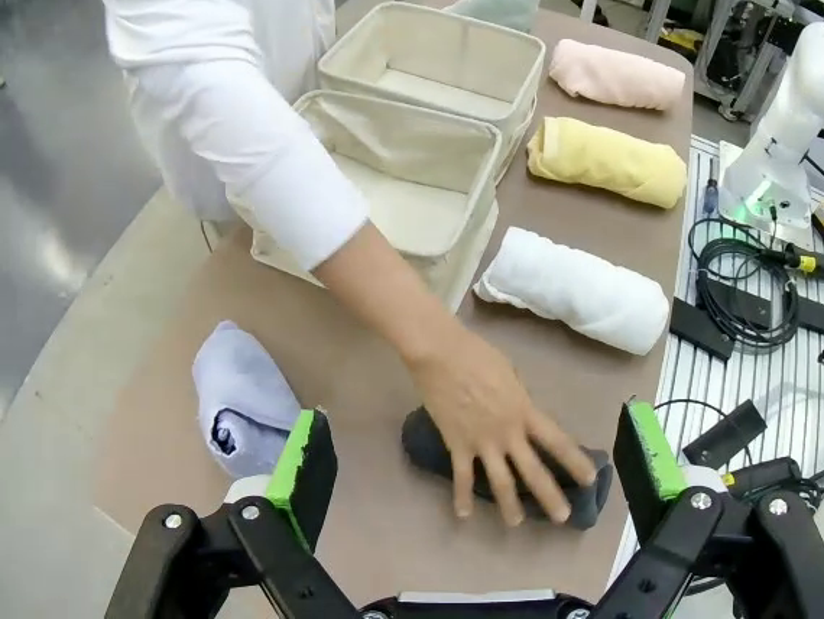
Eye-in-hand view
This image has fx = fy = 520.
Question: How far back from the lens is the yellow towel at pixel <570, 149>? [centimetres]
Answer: 70.4 cm.

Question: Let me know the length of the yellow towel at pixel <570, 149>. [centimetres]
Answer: 23.6 cm.

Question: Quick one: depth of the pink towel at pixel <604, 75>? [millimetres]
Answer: 818 mm.

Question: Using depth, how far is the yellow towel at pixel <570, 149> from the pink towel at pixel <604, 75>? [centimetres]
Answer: 21.8 cm.

